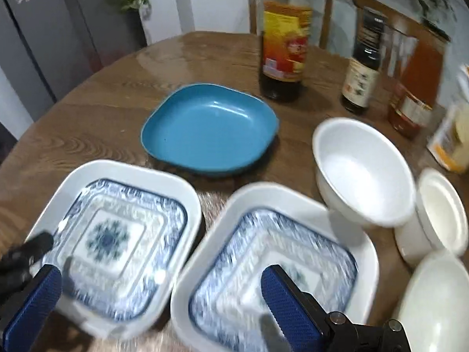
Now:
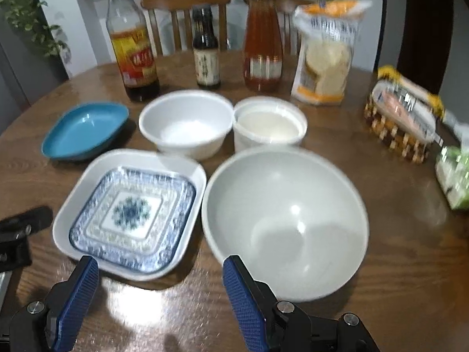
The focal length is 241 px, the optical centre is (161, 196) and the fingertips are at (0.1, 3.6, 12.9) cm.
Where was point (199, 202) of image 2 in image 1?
[365, 294]
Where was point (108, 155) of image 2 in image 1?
[260, 186]
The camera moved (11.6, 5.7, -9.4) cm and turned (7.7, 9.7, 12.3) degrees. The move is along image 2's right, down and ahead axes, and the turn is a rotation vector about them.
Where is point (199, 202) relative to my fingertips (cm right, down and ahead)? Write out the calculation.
Same point in image 1: (365, 294)
Lens distortion: too large to triangulate
Estimated depth ≈ 23.8 cm
Right of the camera = (x - centre x) · depth / focal length = (199 - 161) · 23.8 / 241 = 3.8 cm
Down from the camera = (y - centre y) · depth / focal length = (202 - 196) · 23.8 / 241 = 0.6 cm
Offset = (right, down, depth) - fingertips = (3.8, 0.6, 23.8) - (0.1, 3.6, 12.9) = (3.7, -3.0, 10.9) cm
Would closing now pinch that exact spot? no
